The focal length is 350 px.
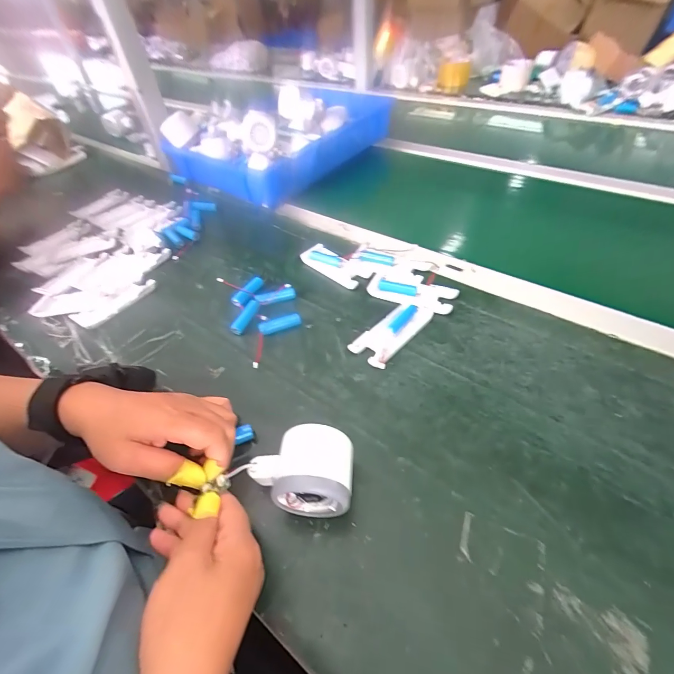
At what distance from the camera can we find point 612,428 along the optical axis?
31.5 centimetres

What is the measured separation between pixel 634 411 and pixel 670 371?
0.073m

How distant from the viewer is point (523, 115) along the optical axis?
0.880 m

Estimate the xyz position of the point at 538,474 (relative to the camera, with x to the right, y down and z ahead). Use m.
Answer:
(0.169, 0.115, 0.295)

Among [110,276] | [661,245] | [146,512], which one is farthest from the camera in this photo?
[661,245]

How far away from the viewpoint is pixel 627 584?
0.243 meters

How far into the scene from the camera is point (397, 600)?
0.244m

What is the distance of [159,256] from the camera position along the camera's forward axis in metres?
0.536

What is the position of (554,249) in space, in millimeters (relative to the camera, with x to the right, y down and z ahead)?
(487, -197, 785)

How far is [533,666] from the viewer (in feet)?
0.713

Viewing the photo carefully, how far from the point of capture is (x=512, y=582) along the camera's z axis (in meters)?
0.248

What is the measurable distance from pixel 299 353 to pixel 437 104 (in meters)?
0.928

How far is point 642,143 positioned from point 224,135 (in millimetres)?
891

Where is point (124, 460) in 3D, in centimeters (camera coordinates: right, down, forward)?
(-16.1, 9.3, 26.6)

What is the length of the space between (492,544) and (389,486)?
3.35 inches

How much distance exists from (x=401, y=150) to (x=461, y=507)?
710 millimetres

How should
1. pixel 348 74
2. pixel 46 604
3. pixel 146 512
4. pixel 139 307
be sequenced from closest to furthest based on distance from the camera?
pixel 46 604 < pixel 146 512 < pixel 139 307 < pixel 348 74

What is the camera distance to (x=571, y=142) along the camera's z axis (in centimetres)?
84.4

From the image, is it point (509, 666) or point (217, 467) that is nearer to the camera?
point (509, 666)

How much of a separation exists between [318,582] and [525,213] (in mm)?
773

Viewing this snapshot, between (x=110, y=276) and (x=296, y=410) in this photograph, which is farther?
(x=110, y=276)

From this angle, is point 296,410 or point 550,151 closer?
point 296,410

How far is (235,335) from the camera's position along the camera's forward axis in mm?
426
